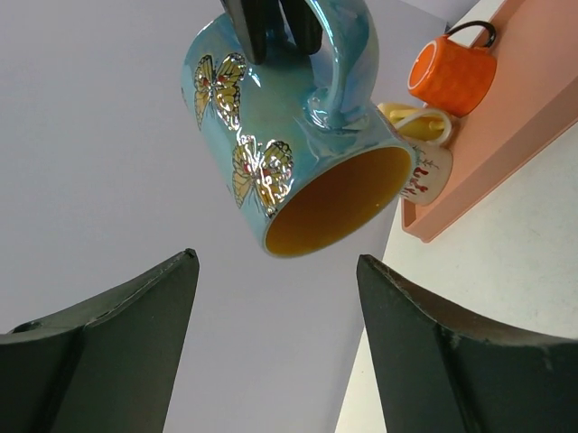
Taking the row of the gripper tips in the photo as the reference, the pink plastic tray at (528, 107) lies above it.
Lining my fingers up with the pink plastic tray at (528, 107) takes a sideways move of 0.27 meters right.
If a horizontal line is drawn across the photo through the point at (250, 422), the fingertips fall above it.
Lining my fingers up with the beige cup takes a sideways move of 0.20 meters right.
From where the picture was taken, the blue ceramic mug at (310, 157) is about 0.14 meters away.
